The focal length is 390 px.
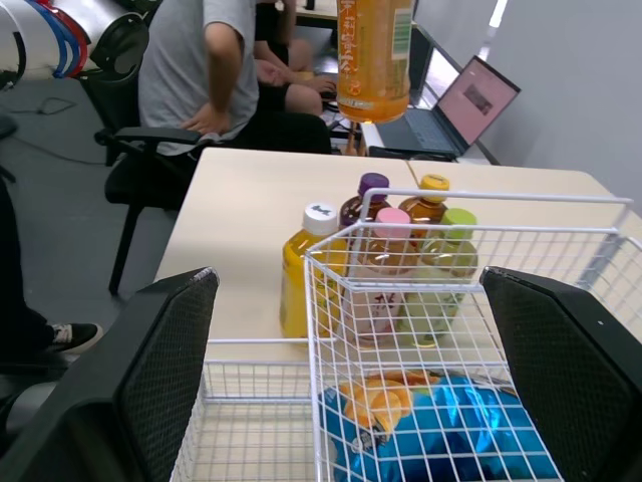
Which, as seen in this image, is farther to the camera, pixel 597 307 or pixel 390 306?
pixel 390 306

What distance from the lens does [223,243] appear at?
1.842ft

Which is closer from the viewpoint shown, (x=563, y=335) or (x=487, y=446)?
(x=563, y=335)

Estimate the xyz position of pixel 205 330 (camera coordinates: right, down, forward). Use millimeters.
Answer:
(-28, 22, 93)

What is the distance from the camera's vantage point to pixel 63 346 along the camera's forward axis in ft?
3.953

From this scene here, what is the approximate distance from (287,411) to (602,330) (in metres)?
0.365

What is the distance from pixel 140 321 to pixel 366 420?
0.823 ft

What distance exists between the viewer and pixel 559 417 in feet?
0.234

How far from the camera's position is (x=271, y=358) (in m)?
0.425

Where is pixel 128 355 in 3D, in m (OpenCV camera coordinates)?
(-0.031, 0.018, 0.061)

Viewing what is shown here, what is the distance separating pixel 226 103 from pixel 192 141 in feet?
0.526

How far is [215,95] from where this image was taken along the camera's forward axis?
106.2 cm

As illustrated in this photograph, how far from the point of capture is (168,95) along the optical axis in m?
1.114

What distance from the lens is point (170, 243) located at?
552mm

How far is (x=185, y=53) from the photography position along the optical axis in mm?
1060

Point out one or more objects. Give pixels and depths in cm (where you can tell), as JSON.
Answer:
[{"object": "person", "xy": [201, 69], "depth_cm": 108.8}, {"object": "orange bottle", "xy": [374, 54]}]

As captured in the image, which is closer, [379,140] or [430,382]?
[430,382]

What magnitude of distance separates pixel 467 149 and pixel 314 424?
116.2 centimetres
